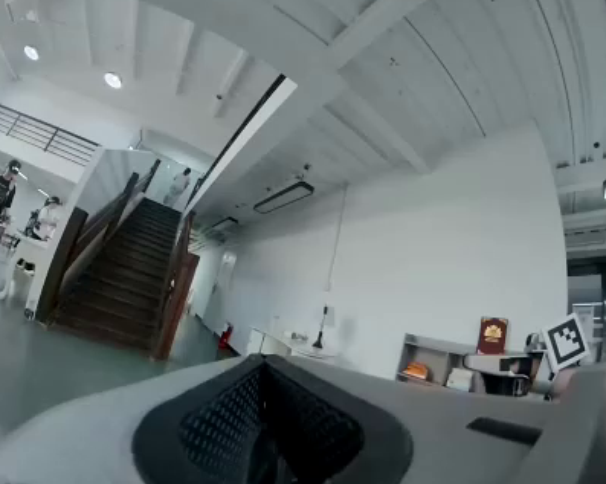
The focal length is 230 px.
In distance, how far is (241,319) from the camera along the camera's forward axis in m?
3.705

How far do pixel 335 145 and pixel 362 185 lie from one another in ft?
1.989

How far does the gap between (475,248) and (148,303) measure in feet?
12.213

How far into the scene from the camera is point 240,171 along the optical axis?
8.428 ft

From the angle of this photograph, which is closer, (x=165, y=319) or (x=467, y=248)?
(x=467, y=248)

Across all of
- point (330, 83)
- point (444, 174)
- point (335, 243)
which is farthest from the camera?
point (335, 243)

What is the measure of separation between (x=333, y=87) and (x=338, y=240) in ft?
5.329

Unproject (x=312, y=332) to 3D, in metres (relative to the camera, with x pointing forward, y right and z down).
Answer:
(2.389, 0.115, 0.959)

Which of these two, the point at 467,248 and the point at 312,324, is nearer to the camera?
the point at 467,248

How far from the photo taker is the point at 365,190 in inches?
101.69

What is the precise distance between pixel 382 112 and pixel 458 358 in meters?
1.739

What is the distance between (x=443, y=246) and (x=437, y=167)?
751 millimetres

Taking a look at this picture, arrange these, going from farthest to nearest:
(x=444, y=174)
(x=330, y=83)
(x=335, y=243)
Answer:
(x=335, y=243), (x=444, y=174), (x=330, y=83)

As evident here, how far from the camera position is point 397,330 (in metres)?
1.701

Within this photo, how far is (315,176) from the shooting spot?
285.8cm

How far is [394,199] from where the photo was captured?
7.242ft

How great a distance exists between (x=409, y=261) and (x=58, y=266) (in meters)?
3.313

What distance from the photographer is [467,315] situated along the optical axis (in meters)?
1.357

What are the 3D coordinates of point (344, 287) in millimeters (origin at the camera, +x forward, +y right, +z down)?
(2303, 416, 455)

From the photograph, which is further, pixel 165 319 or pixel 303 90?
pixel 165 319

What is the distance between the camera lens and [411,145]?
1.778m

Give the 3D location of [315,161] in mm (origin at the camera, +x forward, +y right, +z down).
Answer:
(2570, 154, -919)

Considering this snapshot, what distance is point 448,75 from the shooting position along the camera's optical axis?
1.293 m
